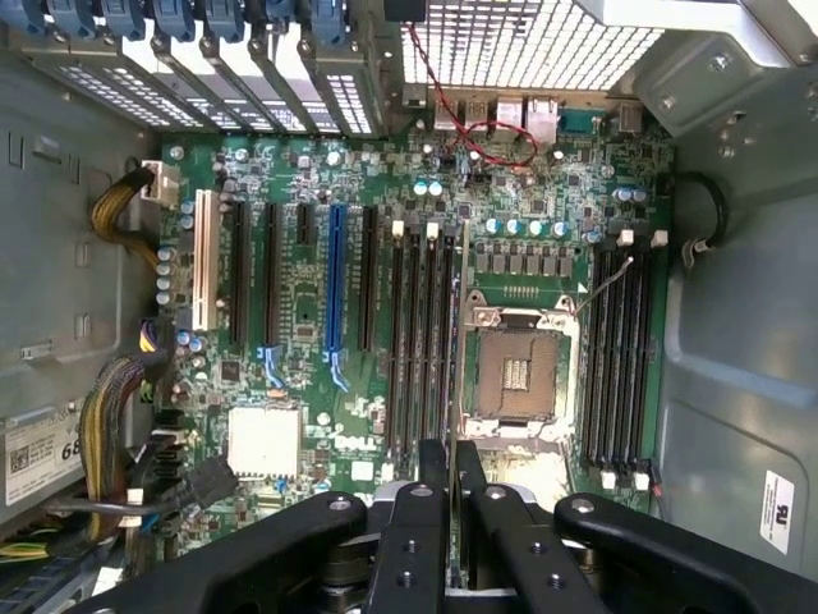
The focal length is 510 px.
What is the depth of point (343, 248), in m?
0.313
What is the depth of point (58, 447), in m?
0.252
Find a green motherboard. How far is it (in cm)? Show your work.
Location: (396, 284)
Edge pixels: (177, 342), (663, 312)
Size in the image = sqrt((663 - 177)**2 + (342 - 312)**2) = 487 px
True size ~ 30.6 cm
Depth = focal length * true size / size in the image = 510 * 30.6 / 487 = 32.0 cm
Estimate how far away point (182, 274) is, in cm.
32.1
